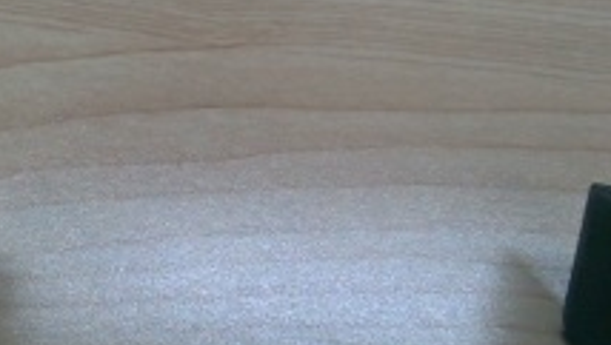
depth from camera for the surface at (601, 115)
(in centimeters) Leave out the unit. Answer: 12.4
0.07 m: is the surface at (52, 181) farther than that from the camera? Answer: Yes
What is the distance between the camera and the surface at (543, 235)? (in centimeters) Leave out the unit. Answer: 11.2
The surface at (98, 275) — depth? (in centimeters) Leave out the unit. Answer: 9.7
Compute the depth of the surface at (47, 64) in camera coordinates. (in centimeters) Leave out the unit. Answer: 11.2
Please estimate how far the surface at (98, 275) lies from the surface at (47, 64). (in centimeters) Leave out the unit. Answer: 4.4
